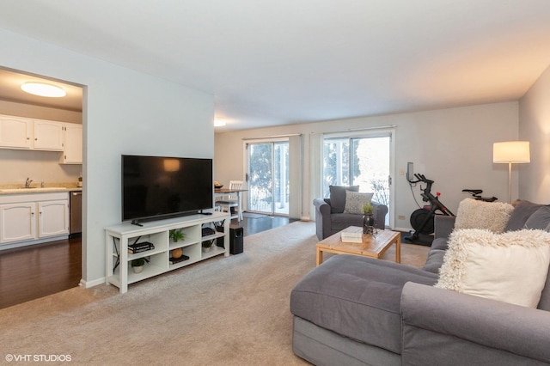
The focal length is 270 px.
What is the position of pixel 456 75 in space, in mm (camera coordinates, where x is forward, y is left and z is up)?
(3287, -2190, 1299)

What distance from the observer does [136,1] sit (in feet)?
6.19

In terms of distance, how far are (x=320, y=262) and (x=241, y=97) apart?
282 cm

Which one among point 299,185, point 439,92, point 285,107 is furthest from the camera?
point 299,185

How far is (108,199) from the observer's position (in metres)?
3.00

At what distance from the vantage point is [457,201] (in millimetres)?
4988

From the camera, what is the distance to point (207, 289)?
277 centimetres

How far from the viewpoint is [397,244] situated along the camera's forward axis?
3311 mm

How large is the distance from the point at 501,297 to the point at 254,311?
5.68 feet

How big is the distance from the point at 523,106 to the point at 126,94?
220 inches

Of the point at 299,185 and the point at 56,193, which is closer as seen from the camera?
the point at 56,193

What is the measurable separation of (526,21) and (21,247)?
653cm

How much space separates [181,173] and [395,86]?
3097 millimetres

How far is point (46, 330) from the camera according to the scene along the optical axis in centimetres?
205

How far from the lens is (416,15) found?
2.05 m

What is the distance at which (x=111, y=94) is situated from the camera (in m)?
3.00

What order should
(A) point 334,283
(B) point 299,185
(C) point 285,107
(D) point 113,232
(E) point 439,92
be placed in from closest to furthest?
(A) point 334,283 < (D) point 113,232 < (E) point 439,92 < (C) point 285,107 < (B) point 299,185

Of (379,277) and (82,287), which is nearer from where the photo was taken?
(379,277)

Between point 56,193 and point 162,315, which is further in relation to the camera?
point 56,193

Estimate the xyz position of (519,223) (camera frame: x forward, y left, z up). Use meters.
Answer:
(2.18, -1.95, -0.33)

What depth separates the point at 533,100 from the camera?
3.62 metres

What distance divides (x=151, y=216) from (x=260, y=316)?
5.64 ft

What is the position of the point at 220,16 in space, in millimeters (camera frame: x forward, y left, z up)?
(2074, 415, 1264)
